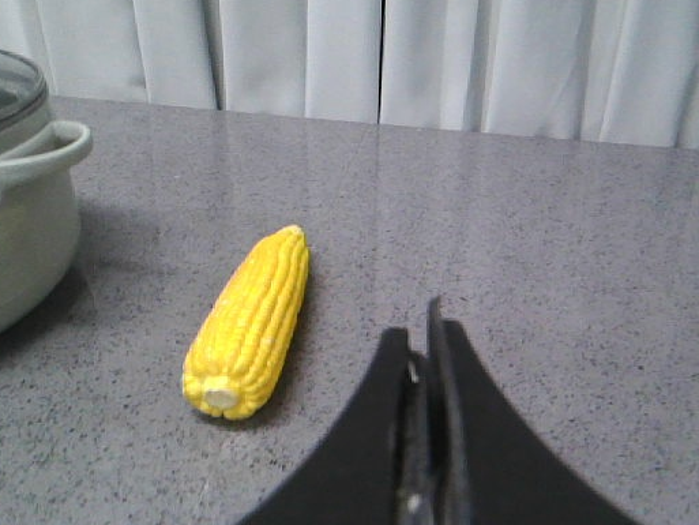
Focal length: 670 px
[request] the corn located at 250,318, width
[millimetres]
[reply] 50
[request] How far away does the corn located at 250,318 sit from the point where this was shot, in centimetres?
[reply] 37.5
